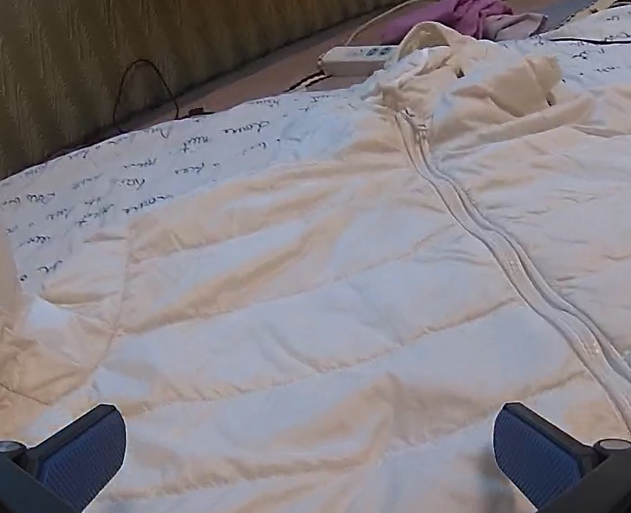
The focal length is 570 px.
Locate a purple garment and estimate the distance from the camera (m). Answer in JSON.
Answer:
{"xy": [469, 14], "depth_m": 0.886}

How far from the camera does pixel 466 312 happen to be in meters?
0.23

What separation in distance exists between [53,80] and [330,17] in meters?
0.77

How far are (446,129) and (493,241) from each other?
0.13 metres

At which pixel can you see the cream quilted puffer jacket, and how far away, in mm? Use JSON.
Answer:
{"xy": [392, 284], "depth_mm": 255}

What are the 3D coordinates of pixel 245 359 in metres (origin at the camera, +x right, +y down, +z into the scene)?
(-0.028, 0.042, 0.231)

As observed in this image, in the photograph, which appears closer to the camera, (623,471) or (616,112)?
(623,471)

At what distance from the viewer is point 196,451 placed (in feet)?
0.62

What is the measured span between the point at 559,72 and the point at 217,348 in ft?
1.08

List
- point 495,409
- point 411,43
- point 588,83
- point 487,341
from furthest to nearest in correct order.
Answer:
point 411,43, point 588,83, point 487,341, point 495,409

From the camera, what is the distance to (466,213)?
29.5 cm

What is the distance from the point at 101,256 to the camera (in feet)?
1.05

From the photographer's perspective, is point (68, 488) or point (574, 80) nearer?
point (68, 488)

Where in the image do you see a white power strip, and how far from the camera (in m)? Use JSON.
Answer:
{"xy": [362, 57], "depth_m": 0.885}

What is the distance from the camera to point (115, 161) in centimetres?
59.4

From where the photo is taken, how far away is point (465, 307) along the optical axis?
0.751 feet

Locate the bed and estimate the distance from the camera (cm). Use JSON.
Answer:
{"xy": [180, 152], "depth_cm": 56.7}

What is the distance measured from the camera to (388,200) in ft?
1.04

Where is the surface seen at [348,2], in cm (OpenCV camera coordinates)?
(9.0, -68.8, 144.6)

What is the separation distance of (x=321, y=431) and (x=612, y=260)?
14.6 cm

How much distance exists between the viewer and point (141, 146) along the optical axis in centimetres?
60.7
